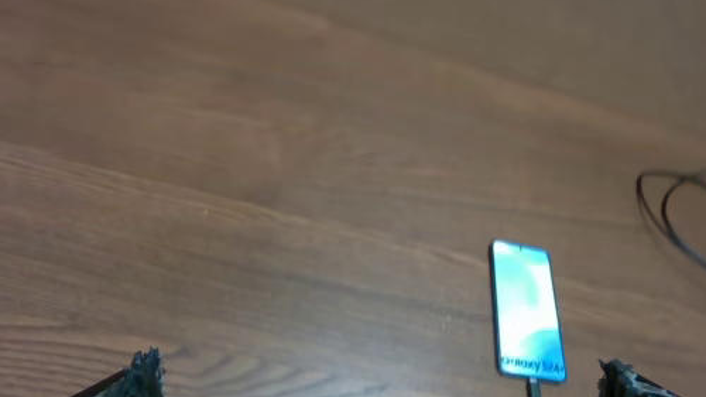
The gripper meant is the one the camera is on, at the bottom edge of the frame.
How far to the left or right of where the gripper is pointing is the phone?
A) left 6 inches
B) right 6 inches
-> B
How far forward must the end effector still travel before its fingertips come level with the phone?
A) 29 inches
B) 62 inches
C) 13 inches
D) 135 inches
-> C
